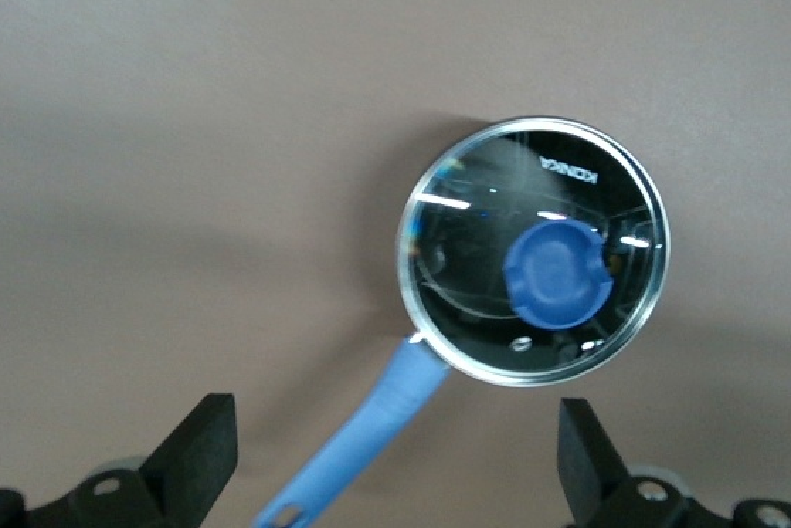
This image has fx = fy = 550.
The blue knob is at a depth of 299 millimeters.
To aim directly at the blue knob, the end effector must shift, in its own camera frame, up.
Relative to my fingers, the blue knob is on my right.
